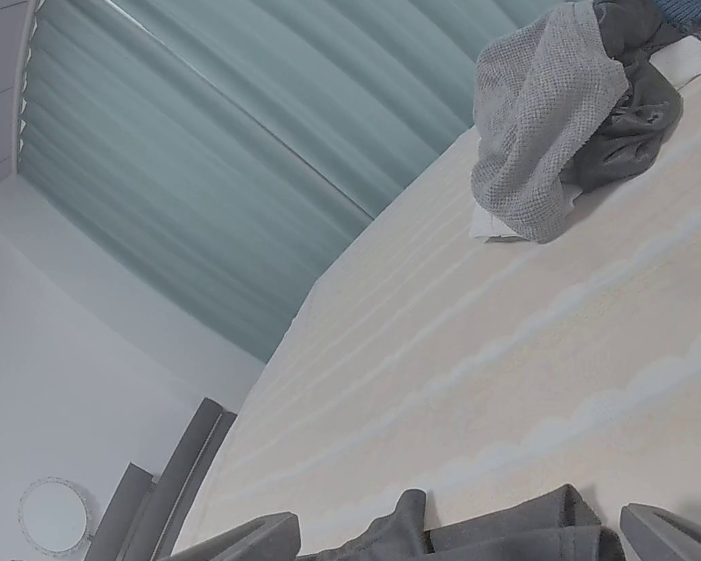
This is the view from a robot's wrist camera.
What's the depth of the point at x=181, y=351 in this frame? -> Somewhere near 2.496 m.
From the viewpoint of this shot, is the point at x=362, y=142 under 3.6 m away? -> Yes
